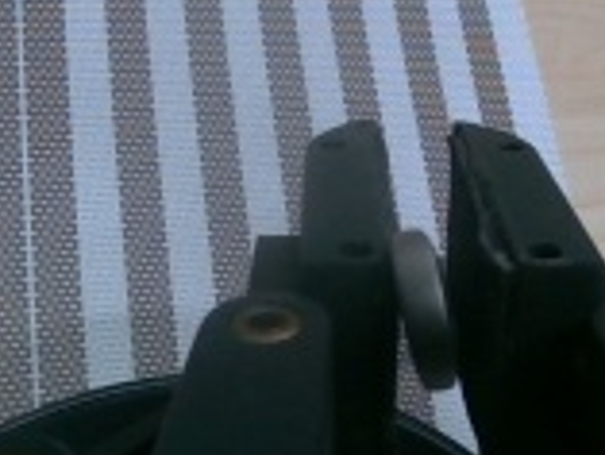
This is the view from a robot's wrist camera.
farther from viewpoint the point at x=283, y=44 vs the point at x=587, y=360 - the point at x=283, y=44
nearest pick (the point at x=522, y=202, the point at x=603, y=48) - the point at x=522, y=202
depth reading for the point at x=279, y=17 - 9.9 inches
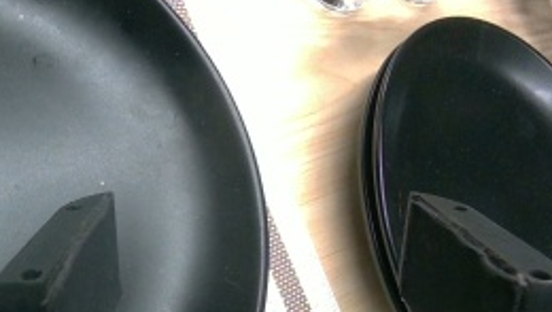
farther from viewpoint the point at x=166, y=260 vs the point at x=499, y=90 - the point at x=499, y=90
nearest pick (the point at x=20, y=68, the point at x=442, y=130) - the point at x=20, y=68
depth reading for the point at x=463, y=240 - 3.4 inches
